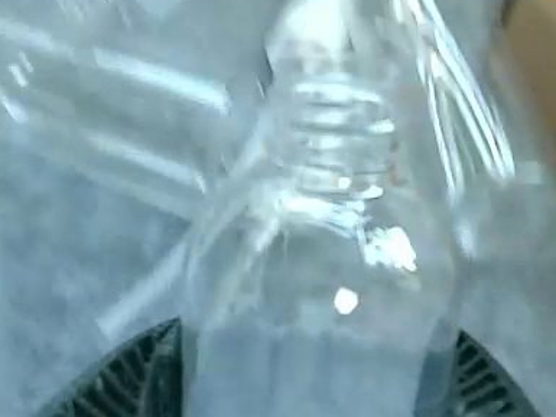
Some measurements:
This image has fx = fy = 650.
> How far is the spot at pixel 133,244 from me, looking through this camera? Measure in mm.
195 mm
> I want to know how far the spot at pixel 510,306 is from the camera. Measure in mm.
182 mm
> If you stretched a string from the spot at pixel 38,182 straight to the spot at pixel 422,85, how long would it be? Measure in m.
0.129 m
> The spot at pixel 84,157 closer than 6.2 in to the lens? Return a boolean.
false
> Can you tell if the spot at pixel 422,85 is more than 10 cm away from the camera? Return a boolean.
true
